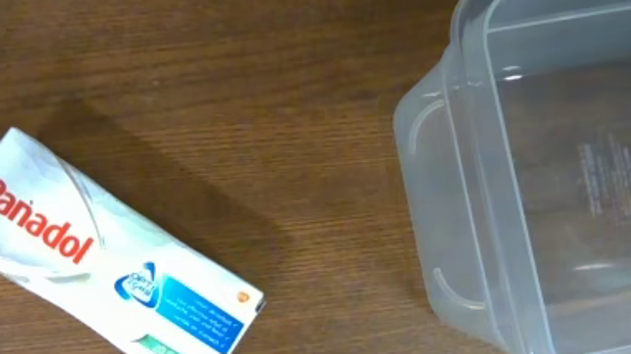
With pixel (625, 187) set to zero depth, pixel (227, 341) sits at -7.4 cm.
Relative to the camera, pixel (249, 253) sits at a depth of 23.8 cm.
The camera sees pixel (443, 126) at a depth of 26.4 cm.
